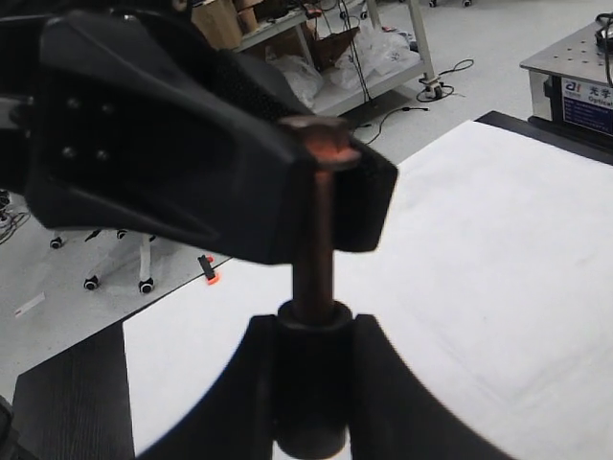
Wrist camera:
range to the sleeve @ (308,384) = 10cm
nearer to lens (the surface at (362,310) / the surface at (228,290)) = the surface at (362,310)
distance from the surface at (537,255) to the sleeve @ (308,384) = 43cm
